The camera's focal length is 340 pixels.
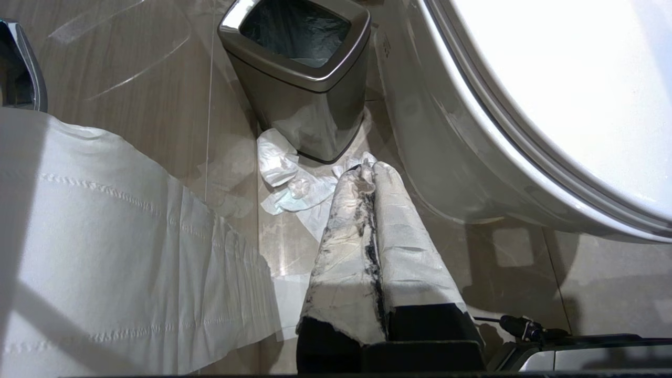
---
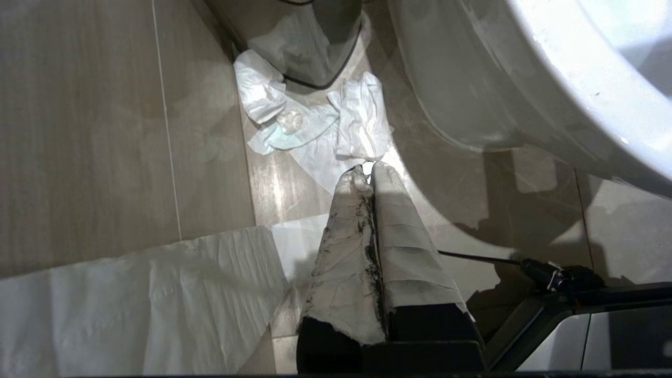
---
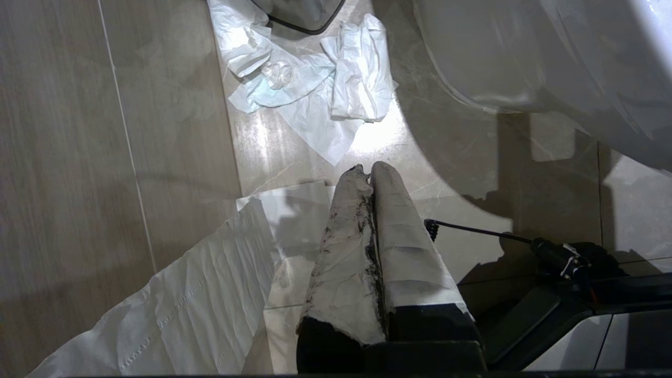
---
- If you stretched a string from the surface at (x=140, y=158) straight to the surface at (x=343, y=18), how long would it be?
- ~41.5 centimetres
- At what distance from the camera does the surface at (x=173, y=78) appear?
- ~40.9 centimetres
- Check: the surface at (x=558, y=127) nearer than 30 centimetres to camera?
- No
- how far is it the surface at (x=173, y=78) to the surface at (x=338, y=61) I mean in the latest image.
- ~26.3 centimetres
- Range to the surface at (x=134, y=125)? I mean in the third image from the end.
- ~33.0 centimetres
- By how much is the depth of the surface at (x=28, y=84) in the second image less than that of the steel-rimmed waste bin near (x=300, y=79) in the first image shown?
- 31.5 centimetres
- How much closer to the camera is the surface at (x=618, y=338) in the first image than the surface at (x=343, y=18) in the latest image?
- 12.7 centimetres
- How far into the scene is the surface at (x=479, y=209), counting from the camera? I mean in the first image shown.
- ~67.7 centimetres
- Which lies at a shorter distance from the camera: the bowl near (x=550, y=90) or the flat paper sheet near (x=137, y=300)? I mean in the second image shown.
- The flat paper sheet
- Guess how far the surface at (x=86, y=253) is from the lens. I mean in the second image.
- ~25.2 centimetres
